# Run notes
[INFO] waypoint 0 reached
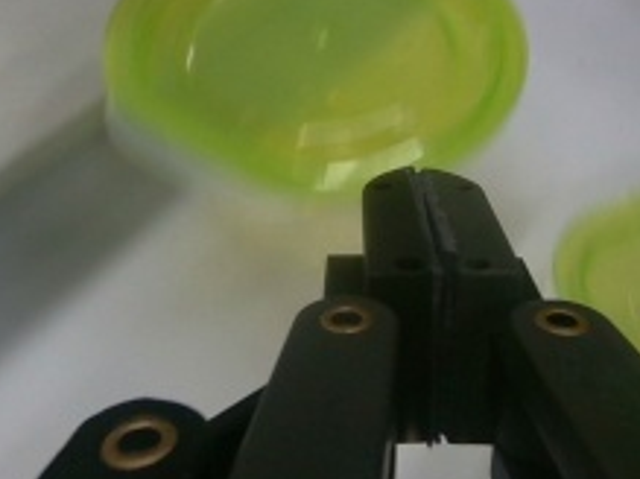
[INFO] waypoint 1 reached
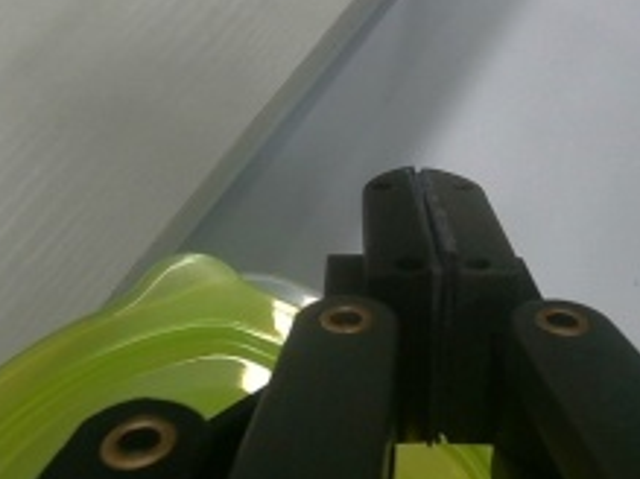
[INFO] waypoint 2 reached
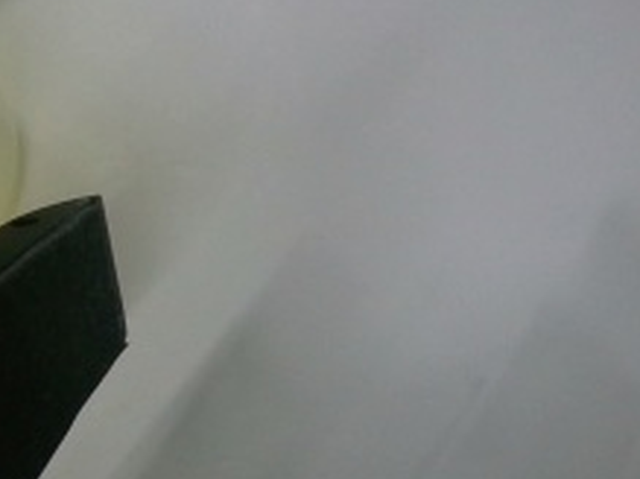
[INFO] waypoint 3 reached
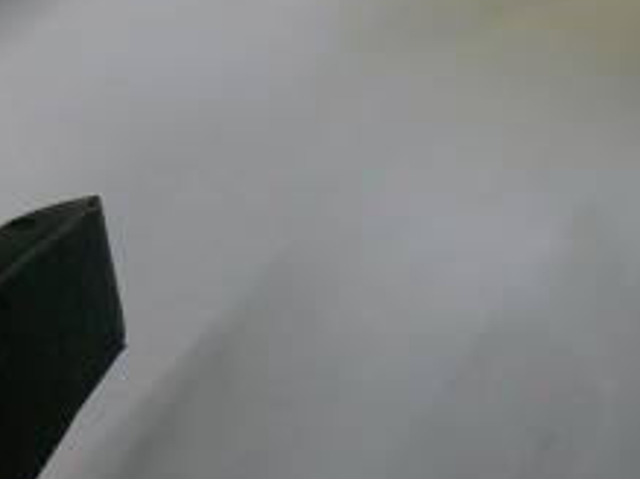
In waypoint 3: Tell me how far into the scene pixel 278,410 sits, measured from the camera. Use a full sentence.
Relative to the camera, pixel 278,410 sits at a depth of 115 millimeters.

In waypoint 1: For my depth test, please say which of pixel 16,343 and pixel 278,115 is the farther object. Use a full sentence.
Depth comparison of pixel 16,343 and pixel 278,115: the farther is pixel 278,115.

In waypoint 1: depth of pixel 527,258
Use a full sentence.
The estimated depth of pixel 527,258 from the camera is 173 millimeters.

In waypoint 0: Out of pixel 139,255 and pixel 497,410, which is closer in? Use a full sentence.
The nearer to the camera, of pixel 139,255 and pixel 497,410, is pixel 497,410.

